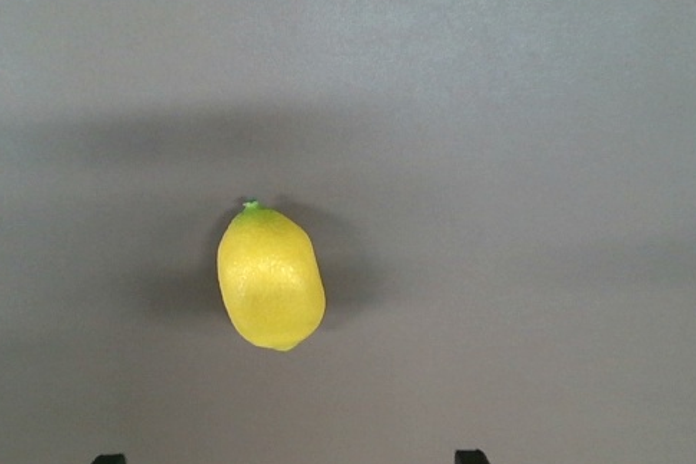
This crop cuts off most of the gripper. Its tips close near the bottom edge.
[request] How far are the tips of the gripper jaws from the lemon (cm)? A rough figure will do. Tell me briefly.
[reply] About 15 cm straight-line.
